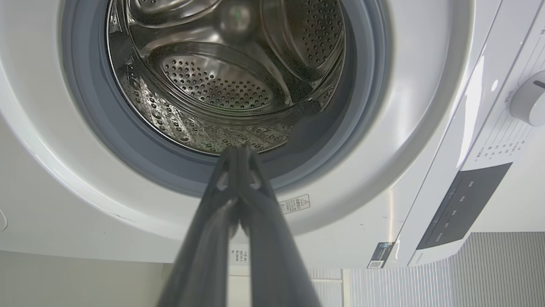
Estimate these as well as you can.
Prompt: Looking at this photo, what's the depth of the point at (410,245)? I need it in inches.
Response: 17.4 in

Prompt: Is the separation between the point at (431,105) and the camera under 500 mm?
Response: yep

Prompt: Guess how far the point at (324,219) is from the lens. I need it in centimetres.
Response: 40.9 cm

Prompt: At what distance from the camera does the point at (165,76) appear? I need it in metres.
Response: 0.682 m

